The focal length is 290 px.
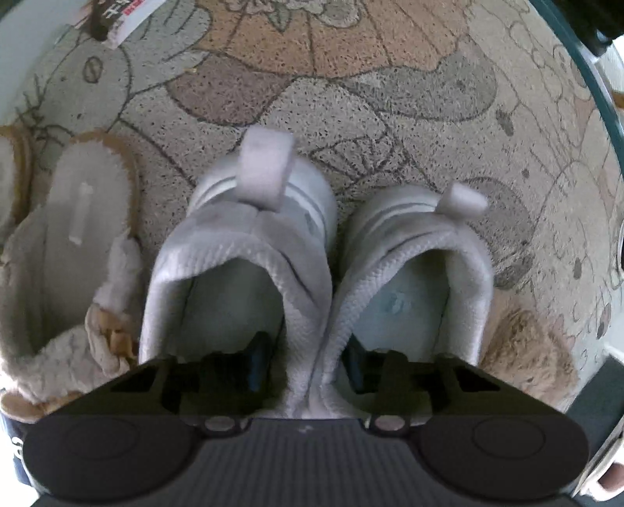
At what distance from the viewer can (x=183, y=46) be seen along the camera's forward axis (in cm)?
14.9

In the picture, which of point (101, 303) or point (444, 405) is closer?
point (444, 405)

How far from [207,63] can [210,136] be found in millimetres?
58

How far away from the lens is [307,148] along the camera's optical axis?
176 millimetres

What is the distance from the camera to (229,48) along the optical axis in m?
0.155

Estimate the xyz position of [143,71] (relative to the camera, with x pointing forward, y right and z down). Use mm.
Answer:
(149, -121, -143)

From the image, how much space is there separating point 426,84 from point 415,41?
4.0 cm

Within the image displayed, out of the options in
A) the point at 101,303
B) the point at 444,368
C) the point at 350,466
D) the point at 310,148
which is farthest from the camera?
the point at 310,148

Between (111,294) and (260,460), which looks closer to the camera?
(260,460)

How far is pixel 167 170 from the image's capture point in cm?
17.0

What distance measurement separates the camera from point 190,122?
0.540ft

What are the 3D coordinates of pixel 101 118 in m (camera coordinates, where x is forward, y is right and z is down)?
(0.152, -0.154, -0.110)

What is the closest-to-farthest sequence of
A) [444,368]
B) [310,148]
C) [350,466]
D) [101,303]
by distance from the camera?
[350,466], [444,368], [101,303], [310,148]

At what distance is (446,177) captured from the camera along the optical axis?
7.38 inches

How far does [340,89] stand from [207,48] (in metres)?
0.101

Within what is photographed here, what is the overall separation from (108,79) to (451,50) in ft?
0.897

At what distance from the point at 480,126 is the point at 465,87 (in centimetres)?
3.4

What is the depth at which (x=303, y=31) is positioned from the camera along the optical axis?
0.156 metres

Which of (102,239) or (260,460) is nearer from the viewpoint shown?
(260,460)

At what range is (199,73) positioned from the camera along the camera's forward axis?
0.156 m

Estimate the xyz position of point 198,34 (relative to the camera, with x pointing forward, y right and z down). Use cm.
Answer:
(14.8, -8.0, -16.9)

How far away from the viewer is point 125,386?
0.068m

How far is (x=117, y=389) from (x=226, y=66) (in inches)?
7.75
